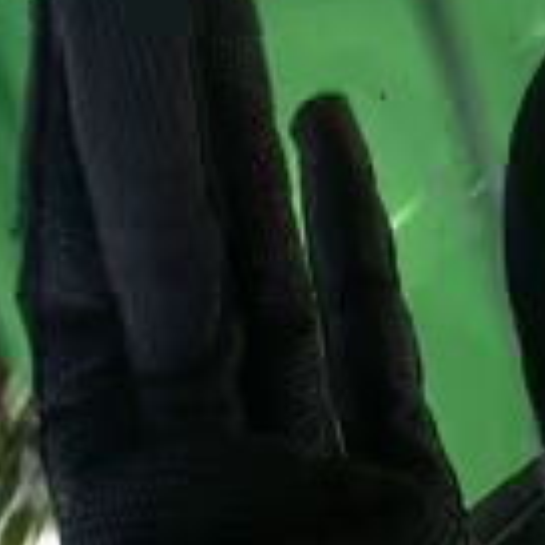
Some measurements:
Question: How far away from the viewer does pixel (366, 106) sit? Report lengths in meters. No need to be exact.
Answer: 1.10 m

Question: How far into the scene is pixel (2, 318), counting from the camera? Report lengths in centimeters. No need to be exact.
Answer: 129 cm

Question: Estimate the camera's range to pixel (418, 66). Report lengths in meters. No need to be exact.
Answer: 1.08 m

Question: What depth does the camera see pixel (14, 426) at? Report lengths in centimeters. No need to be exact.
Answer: 282 cm

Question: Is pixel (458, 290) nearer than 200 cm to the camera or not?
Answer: Yes

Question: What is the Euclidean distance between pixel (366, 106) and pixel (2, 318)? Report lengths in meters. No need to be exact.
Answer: 1.08 m

